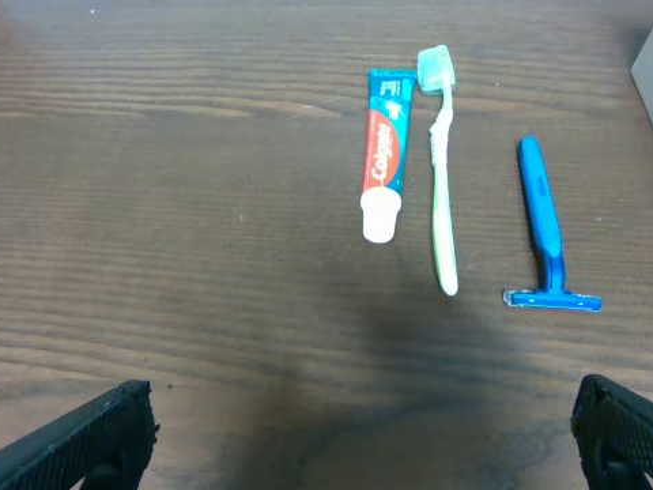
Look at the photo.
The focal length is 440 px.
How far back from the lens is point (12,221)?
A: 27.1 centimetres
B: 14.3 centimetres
A
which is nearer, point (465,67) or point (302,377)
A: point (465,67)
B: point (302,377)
B
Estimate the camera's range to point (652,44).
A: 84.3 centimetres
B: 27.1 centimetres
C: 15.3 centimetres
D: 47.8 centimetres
B
